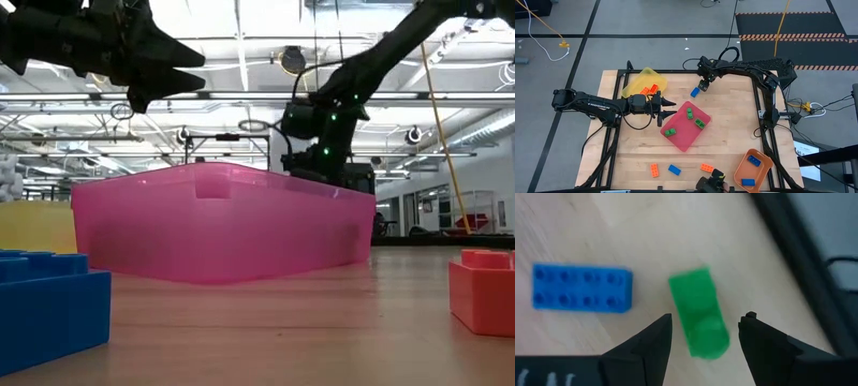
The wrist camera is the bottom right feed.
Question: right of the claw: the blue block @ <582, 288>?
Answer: no

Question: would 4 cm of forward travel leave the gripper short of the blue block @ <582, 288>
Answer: no

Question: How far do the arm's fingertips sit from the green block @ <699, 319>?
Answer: 2.5 cm

